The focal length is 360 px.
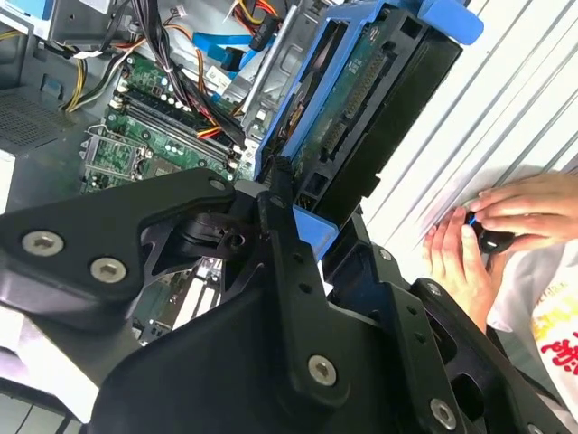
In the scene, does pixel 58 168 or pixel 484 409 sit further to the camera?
pixel 58 168

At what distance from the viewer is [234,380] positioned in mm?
63

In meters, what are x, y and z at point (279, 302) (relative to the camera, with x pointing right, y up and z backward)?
(-0.002, -0.018, -0.074)

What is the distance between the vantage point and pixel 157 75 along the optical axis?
0.404m

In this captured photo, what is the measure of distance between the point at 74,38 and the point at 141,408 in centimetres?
32.9

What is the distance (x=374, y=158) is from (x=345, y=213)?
0.023 metres

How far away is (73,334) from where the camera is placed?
6.4 cm

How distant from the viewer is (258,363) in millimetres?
68

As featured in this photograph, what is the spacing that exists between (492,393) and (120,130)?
17.62 inches

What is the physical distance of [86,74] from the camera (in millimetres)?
392

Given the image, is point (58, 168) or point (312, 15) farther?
point (58, 168)

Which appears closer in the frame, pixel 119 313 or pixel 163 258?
pixel 119 313

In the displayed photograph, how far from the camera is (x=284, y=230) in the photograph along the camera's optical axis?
0.102 meters

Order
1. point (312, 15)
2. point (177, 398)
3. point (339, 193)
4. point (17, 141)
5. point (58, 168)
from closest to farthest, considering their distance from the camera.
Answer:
point (177, 398) < point (339, 193) < point (312, 15) < point (17, 141) < point (58, 168)

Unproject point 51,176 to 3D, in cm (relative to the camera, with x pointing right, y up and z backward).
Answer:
(-25.3, 4.1, -38.1)

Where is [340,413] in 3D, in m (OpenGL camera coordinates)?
(0.009, -0.036, -0.064)

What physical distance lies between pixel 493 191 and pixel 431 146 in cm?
9.6

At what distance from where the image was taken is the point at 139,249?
0.074 m

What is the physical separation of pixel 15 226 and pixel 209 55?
20.3cm

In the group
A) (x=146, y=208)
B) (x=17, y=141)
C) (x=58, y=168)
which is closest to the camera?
(x=146, y=208)

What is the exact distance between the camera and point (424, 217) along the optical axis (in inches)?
19.69

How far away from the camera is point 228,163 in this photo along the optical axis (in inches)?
17.00

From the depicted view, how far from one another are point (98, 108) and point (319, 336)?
45.7 cm
